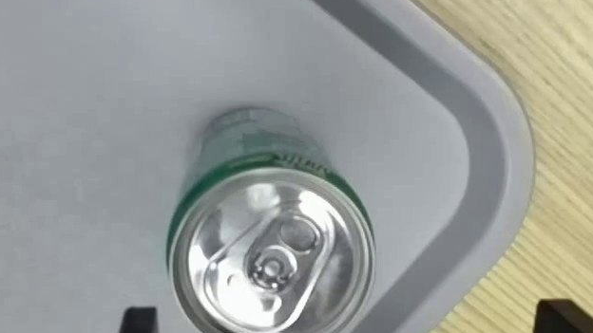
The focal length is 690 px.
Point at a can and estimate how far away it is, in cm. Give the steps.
Location: (270, 234)
Edges: (180, 201), (372, 273)
Size in the image = √((372 − 180)² + (273 − 201)²) = 205 px
Real size ≈ 5.4 cm
Depth = focal length × real size / size in the image = 690 × 5.4 / 205 = 18.2 cm
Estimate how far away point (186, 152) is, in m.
0.277
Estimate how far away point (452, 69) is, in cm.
25.1
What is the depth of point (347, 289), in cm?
18.6
